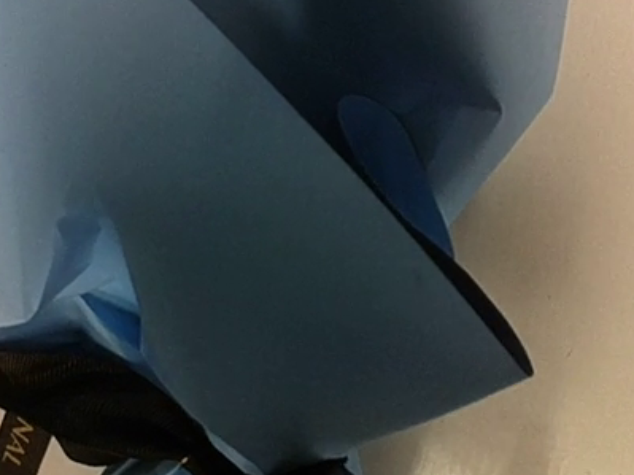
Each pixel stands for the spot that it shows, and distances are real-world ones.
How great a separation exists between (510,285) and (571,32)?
3.76 inches

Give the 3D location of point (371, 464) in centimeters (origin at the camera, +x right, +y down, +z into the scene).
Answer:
(1.9, 8.2, 18.6)

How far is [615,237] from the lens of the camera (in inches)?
6.91

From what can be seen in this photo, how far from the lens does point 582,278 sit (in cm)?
17.7

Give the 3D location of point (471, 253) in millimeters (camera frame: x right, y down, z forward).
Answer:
(53, 5, 182)

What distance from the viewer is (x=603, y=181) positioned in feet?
0.58

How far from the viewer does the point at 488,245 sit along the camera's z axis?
181mm

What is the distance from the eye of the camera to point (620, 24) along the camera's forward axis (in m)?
0.17

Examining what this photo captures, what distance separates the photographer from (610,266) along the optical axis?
0.18 meters

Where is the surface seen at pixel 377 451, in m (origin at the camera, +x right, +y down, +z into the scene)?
(0.022, 0.077, 0.186)

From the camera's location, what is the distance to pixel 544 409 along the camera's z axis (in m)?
0.18

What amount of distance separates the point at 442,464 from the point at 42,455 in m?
0.17

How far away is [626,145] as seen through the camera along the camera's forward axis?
0.573ft

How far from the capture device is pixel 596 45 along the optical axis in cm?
17.6
